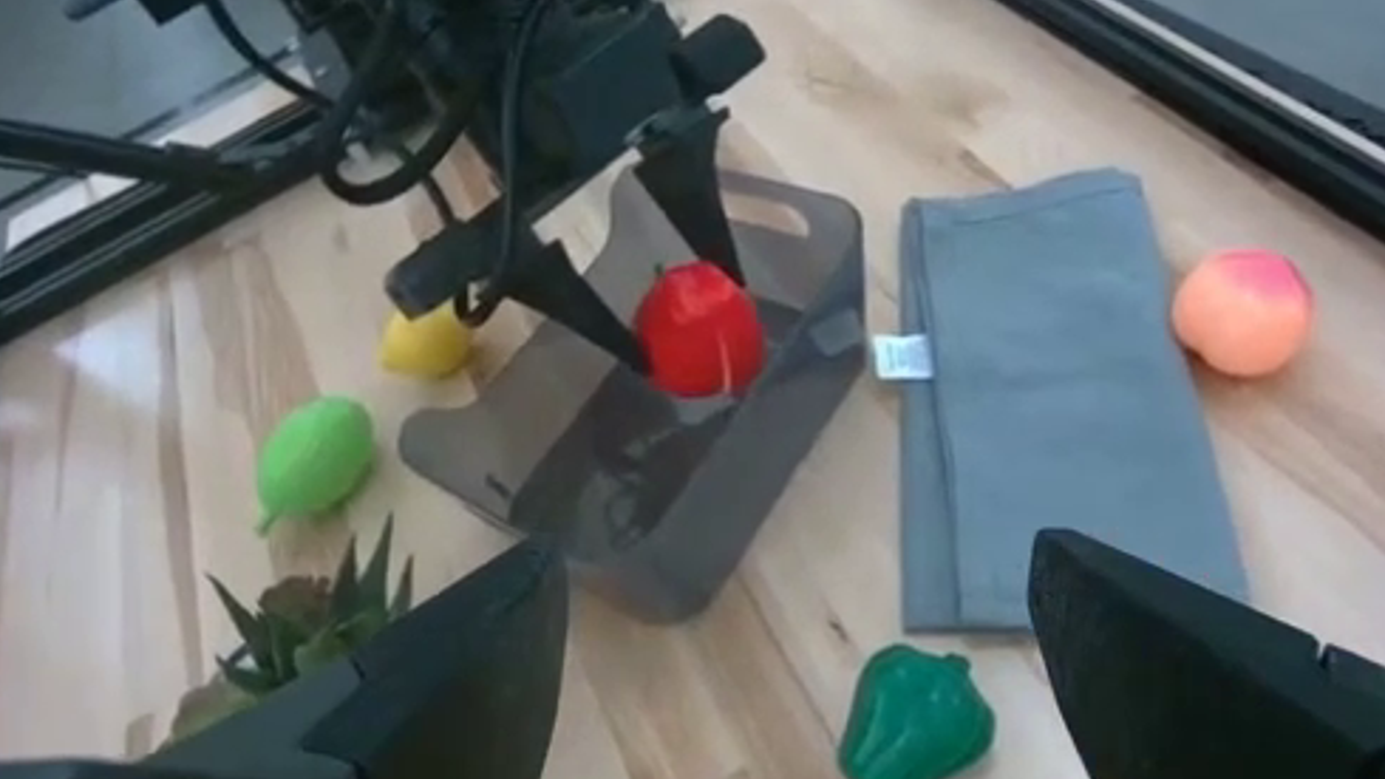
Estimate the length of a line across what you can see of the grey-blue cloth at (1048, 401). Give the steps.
True span ≈ 11.9 cm
Endpoints: (905, 423), (1191, 380)
Span in pixels = sqrt((1191 - 905)^2 + (423 - 380)^2) = 289 px
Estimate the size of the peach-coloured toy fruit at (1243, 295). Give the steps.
True span ≈ 5.1 cm
Endpoints: (1243, 250), (1243, 375)
Span in pixels = 375 - 250 = 125 px
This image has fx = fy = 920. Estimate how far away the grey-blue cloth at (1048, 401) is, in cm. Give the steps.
Distance = focal length * true span / span in pixels = 920 * 11.9 / 289 = 37.9 cm
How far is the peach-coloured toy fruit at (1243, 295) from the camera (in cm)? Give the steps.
Distance = focal length * true span / span in pixels = 920 * 5.1 / 125 = 37.5 cm
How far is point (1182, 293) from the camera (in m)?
0.390
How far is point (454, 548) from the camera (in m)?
0.454
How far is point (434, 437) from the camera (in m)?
0.403
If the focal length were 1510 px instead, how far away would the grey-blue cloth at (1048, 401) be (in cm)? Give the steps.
Distance = focal length * true span / span in pixels = 1510 * 11.9 / 289 = 62.2 cm
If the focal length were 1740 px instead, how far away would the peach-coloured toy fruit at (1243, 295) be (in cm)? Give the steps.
Distance = focal length * true span / span in pixels = 1740 * 5.1 / 125 = 71.0 cm
